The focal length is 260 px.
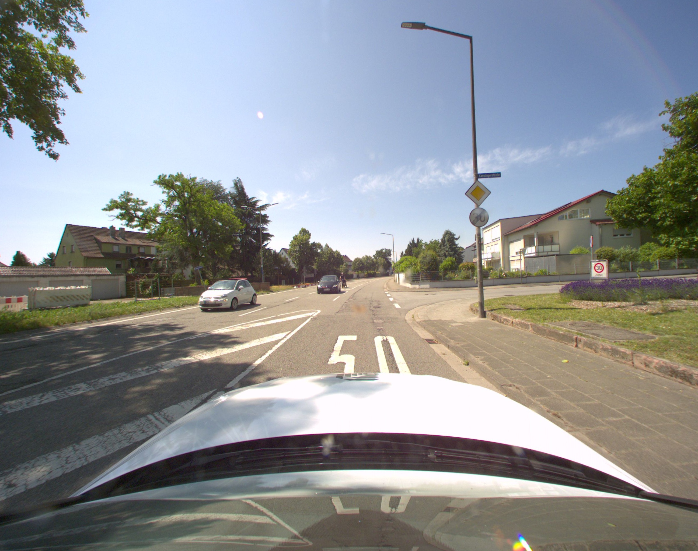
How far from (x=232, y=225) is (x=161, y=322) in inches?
903

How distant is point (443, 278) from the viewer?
23.4 m

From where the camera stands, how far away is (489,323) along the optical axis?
23.5 feet

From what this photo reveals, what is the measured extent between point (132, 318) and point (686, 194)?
20.4 metres

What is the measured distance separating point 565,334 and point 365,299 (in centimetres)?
1142

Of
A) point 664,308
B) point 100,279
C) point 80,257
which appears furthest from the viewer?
point 80,257

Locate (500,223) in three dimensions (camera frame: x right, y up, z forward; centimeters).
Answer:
(2330, 798, 4152)

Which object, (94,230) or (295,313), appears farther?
(94,230)

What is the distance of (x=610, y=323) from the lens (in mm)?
5304

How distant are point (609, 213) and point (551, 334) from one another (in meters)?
9.42

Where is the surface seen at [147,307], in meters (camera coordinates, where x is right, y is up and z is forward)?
(-10.02, -1.62, 12.70)

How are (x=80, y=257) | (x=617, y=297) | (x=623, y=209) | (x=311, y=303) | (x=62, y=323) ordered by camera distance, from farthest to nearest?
(x=80, y=257) → (x=311, y=303) → (x=623, y=209) → (x=62, y=323) → (x=617, y=297)

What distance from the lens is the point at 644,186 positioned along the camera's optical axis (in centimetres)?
991

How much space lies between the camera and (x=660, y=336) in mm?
4078

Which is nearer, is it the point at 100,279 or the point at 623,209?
the point at 623,209

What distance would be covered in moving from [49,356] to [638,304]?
44.3ft

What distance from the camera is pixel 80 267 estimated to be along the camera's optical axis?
41283 mm

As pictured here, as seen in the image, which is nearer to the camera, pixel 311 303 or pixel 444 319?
pixel 444 319

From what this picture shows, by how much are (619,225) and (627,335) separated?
9398mm

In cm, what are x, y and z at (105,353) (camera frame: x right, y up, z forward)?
(-527, -166, 554)

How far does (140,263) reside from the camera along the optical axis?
145 feet

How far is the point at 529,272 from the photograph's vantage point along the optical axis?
77.0ft

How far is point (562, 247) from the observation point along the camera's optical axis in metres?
32.4
